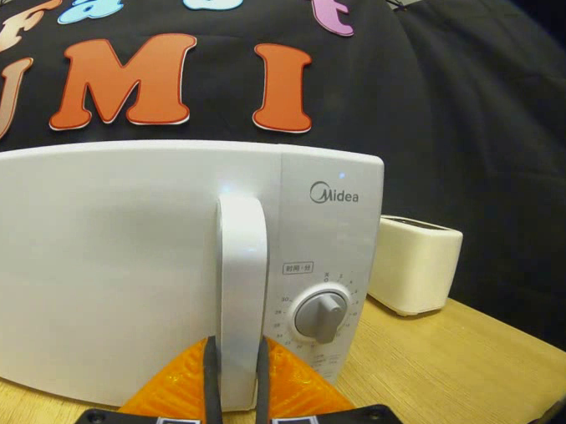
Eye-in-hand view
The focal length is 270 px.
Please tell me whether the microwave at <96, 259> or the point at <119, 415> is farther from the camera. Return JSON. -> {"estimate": "microwave at <96, 259>"}
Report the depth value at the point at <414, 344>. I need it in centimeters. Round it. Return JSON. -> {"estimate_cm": 29}
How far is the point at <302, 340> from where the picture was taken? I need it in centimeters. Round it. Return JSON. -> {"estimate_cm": 15}
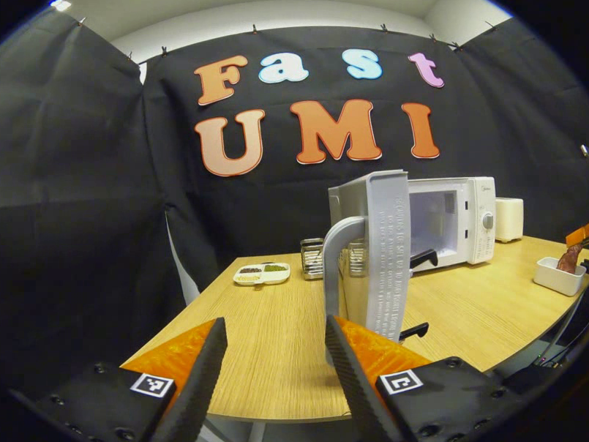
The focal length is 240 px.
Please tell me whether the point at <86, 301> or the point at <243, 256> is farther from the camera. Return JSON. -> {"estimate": "point at <243, 256>"}
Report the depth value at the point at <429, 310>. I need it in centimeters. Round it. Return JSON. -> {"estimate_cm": 35}
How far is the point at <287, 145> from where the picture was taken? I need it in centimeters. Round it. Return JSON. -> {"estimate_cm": 93}
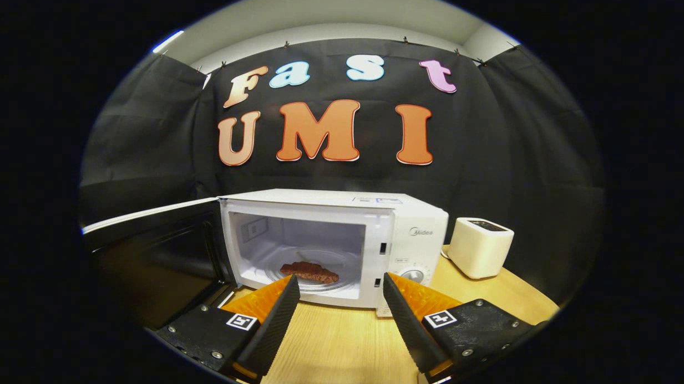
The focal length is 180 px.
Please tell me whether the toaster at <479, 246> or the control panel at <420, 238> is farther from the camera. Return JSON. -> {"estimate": "toaster"}
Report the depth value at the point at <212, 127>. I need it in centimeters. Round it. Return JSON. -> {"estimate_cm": 65}
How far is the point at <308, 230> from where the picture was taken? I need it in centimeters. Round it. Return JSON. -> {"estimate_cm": 50}
